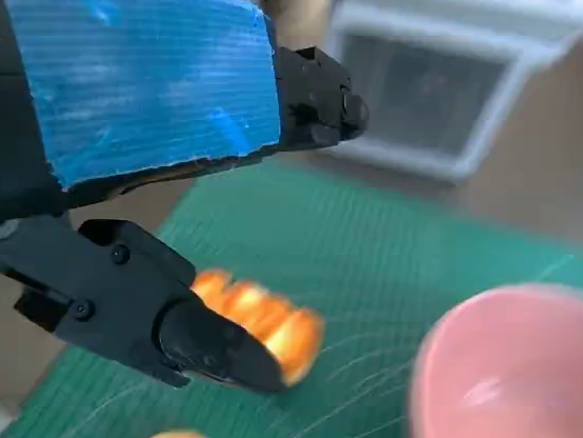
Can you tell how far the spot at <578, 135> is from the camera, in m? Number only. 1.920
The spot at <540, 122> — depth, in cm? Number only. 196.0
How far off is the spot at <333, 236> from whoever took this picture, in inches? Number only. 16.3
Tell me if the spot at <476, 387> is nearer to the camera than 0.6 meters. Yes.
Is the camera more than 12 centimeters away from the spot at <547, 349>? Yes.
